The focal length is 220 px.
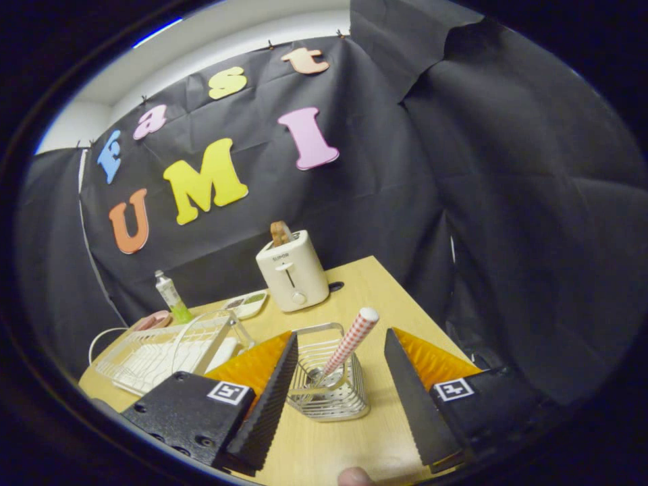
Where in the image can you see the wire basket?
(329, 385)

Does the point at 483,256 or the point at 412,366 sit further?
the point at 483,256

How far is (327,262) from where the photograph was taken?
2.715 feet

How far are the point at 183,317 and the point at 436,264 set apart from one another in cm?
98.7

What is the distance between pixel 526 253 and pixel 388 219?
525 millimetres

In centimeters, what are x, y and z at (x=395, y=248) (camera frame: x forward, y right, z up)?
(81.8, 27.7, -2.2)

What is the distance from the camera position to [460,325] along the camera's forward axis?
0.839m

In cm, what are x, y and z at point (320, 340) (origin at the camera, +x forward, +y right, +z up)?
(32.7, -0.9, -18.5)

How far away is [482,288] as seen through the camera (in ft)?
2.058

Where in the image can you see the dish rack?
(163,351)

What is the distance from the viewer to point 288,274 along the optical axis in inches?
17.89

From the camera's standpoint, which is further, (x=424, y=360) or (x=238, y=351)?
(x=238, y=351)

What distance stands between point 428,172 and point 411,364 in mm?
861

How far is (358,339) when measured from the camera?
0.125m

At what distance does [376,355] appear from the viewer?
9.86 inches

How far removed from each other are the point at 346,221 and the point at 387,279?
373 millimetres

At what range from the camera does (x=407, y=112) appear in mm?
709

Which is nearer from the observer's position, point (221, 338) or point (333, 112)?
point (221, 338)

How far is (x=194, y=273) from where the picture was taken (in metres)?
0.788
